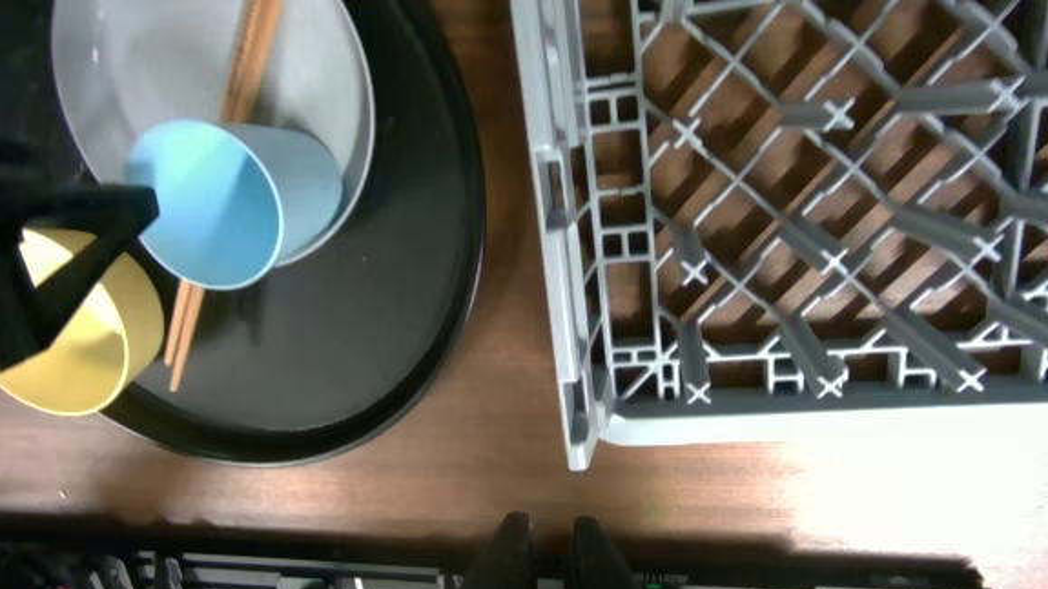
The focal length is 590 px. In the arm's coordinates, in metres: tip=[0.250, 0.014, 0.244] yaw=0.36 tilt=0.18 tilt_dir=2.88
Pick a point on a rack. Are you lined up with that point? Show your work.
Rack: at (844, 219)
Going straight down, the gripper lands at: (615, 252)
Gap right in the image ≈ 0.117 m
Gap up in the image ≈ 0.020 m
Image right, in the arm's axes = (cos(yaw), sin(yaw)) = (cos(0.36), sin(0.36)) = (0.936, 0.352)
Image up, in the arm's axes = (-sin(yaw), cos(yaw)) = (-0.352, 0.936)
Move = gap right * image right + gap up * image up = 0.117 * (0.936, 0.352) + 0.020 * (-0.352, 0.936) = (0.102, 0.060) m
Target = tip + move = (0.250, 0.014) + (0.102, 0.060) = (0.352, 0.074) m
Length of the move = sqrt(0.102^2 + 0.060^2) = 0.118 m
Lined up (within 0.02 m)? 0.118 >= 0.02, so no
